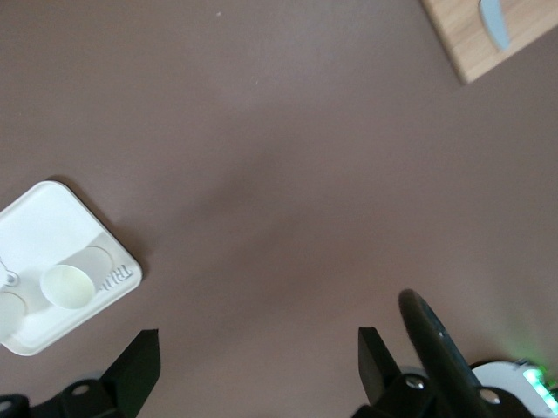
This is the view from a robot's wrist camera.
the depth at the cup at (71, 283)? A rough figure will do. Around 49 centimetres
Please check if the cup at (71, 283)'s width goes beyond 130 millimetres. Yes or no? No
